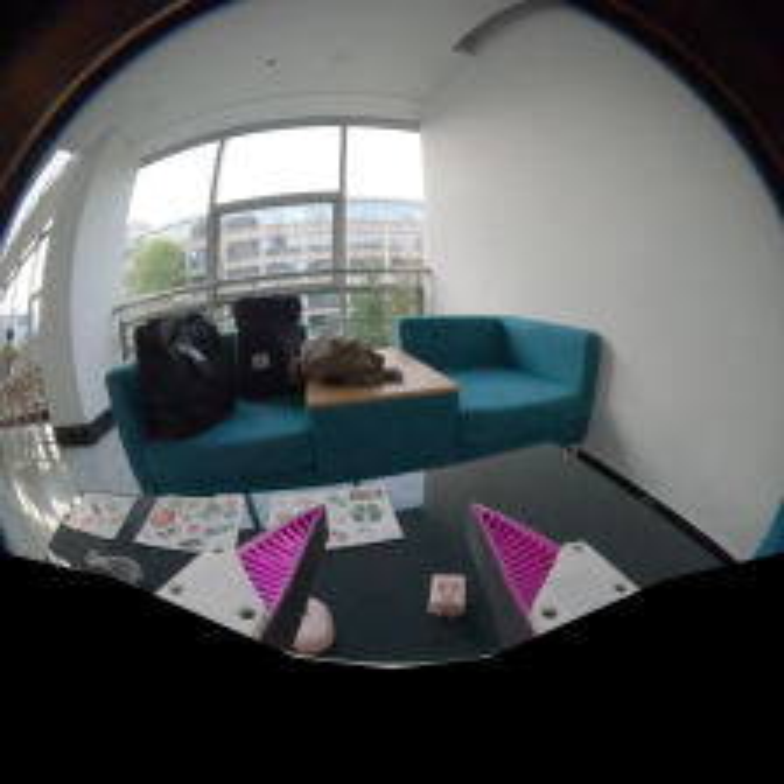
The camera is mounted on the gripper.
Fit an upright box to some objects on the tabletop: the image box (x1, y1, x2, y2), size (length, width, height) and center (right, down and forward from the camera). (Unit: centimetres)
- pink cube: [427, 574, 466, 616]; [4.7, 4.2, 3.2]; [6.3, 24.0, 29.4] cm

